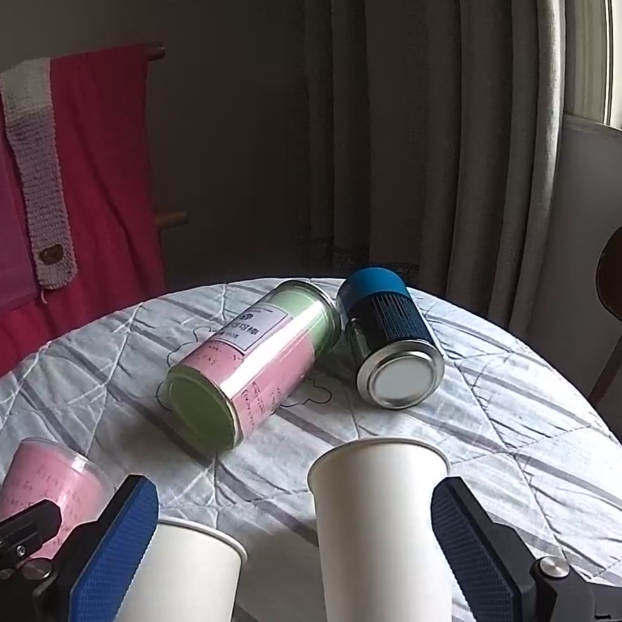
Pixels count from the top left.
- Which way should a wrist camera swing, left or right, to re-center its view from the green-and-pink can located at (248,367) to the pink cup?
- left
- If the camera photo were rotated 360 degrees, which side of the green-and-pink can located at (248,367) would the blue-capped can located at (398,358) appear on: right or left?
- right
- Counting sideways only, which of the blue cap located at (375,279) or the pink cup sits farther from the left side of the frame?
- the blue cap
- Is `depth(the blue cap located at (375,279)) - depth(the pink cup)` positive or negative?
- positive
